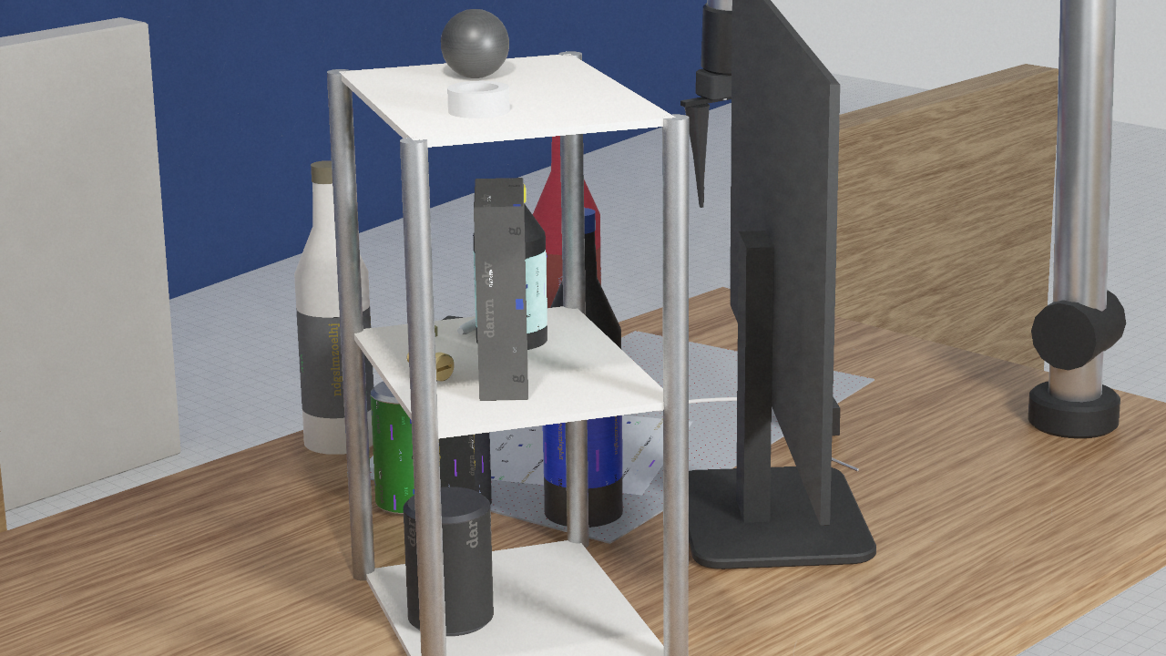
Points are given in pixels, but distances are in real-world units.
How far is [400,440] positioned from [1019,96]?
7.449 feet

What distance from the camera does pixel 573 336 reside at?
74.52 inches

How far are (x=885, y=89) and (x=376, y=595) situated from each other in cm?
571.2

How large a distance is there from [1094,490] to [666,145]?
726 mm

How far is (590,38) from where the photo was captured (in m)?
6.545

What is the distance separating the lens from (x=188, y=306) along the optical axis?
206.31 inches

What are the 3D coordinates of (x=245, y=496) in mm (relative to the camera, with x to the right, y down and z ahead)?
(-335, 167, 2175)

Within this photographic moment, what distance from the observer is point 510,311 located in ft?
5.643

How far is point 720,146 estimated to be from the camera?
6696 mm

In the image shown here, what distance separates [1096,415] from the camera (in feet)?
7.483

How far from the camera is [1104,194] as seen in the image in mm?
2233

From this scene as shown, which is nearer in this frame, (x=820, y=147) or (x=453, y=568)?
(x=820, y=147)

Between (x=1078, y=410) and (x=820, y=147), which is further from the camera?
(x=1078, y=410)

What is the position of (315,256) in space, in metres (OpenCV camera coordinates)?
(-0.272, -0.073, 2.224)

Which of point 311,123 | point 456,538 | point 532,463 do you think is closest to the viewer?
point 456,538

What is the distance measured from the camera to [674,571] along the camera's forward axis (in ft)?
5.819

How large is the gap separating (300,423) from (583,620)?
104.87 inches

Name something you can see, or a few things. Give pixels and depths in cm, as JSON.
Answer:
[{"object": "can", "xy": [459, 560], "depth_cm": 183.5}, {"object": "bottle", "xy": [324, 326], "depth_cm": 223.4}]
